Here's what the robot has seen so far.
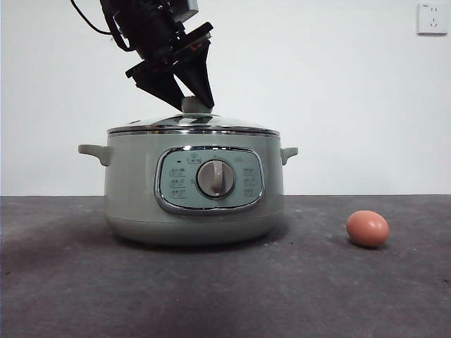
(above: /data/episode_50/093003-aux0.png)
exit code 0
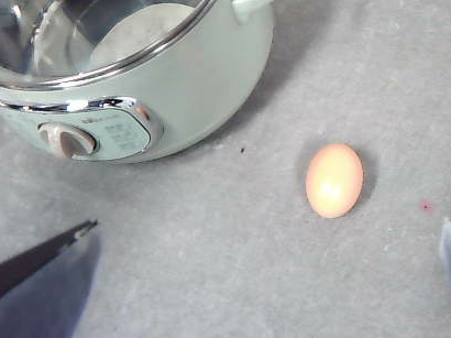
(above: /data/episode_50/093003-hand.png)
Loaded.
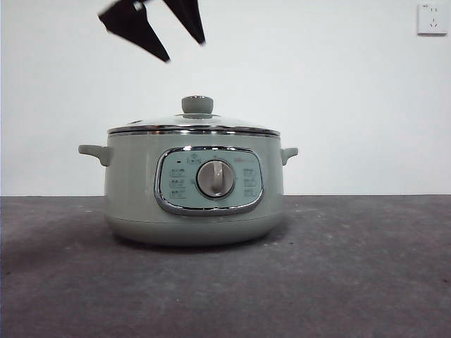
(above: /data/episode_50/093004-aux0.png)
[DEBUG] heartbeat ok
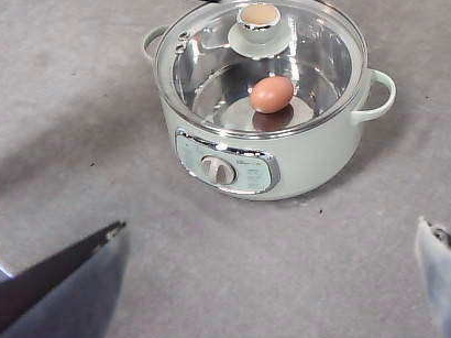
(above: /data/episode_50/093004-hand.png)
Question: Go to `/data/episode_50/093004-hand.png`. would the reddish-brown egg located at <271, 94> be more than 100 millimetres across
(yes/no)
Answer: no

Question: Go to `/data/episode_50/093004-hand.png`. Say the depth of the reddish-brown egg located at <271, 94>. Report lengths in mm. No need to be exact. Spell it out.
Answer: five hundred ninety-three millimetres

